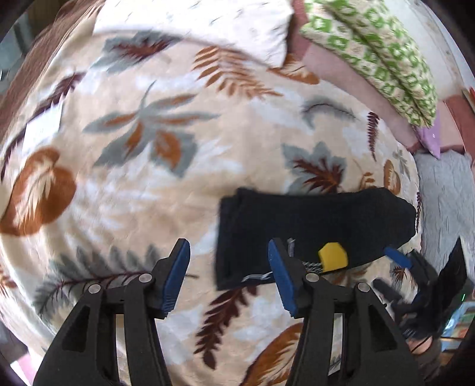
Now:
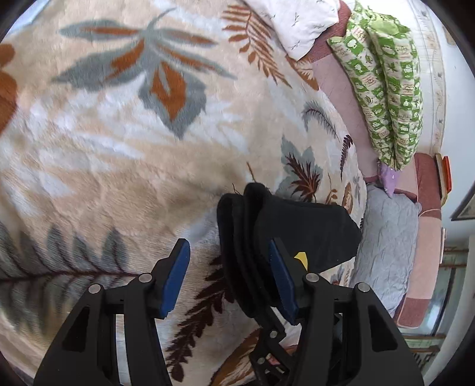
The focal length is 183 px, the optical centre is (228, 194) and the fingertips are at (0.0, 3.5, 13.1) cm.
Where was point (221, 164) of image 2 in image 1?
[217, 187]
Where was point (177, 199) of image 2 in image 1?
[189, 218]
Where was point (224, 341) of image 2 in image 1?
[255, 333]
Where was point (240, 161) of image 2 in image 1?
[238, 179]
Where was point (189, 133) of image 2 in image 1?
[188, 173]
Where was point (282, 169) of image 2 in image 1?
[289, 173]
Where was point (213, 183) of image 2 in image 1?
[213, 202]
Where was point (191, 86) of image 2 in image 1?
[183, 139]
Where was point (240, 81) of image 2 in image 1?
[223, 116]
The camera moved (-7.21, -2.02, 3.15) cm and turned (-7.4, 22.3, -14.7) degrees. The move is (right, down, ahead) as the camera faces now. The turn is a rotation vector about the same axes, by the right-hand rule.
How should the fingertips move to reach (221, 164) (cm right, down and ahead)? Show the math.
In image 1: (217, 187)
Lens distortion: small
With the camera's turn undone = (217, 187) rotated by (7.4, -22.3, 14.7) degrees = (146, 148)
Disparity in x = 146 - 221 = -75 px
Pixels from centre = 146 - 228 = -82 px
Depth = (focal length · move right - pixels from centre · move ahead) / disparity = (183 · (-7.21) - (-82) · 3.15) / (-75) = (-1319.43 - (-258.3)) / (-75) = -1061.13 / (-75) = 14.1 cm
Right of the camera = (x - centre x) · depth / focal length = (221 - 228) · 14.1 / 183 = -0.5 cm
Down from the camera = (y - centre y) · depth / focal length = (164 - 194) · 14.1 / 183 = -2.3 cm
Offset = (right, down, depth) - fingertips = (-0.5, -2.3, 14.1) - (0.0, 3.5, 13.1) = (-0.5, -5.8, 1.0) cm
Is that point where the fingertips would close? no
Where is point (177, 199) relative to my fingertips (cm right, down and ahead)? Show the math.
In image 1: (189, 218)
Lens distortion: small
With the camera's turn undone = (189, 218) rotated by (7.4, -22.3, 14.7) degrees = (101, 173)
Disparity in x = 101 - 177 = -76 px
Pixels from centre = 101 - 228 = -127 px
Depth = (focal length · move right - pixels from centre · move ahead) / disparity = (183 · (-7.21) - (-127) · 3.15) / (-76) = (-1319.43 - (-400.05)) / (-76) = -919.38 / (-76) = 12.1 cm
Right of the camera = (x - centre x) · depth / focal length = (177 - 228) · 12.1 / 183 = -3.4 cm
Down from the camera = (y - centre y) · depth / focal length = (199 - 194) · 12.1 / 183 = 0.3 cm
Offset = (right, down, depth) - fingertips = (-3.4, 0.3, 12.1) - (0.0, 3.5, 13.1) = (-3.4, -3.2, -1.0) cm
Is that point where the fingertips would close? no
